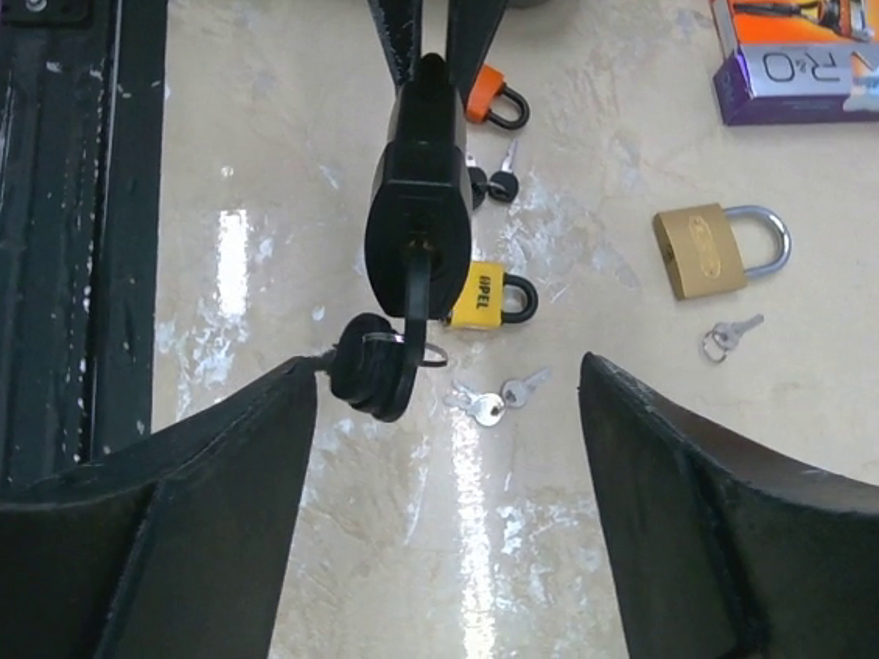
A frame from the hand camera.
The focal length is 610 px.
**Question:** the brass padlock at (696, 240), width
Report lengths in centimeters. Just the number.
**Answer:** 6.5

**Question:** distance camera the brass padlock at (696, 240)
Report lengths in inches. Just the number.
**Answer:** 17.4

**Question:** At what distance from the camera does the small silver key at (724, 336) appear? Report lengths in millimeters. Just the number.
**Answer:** 442

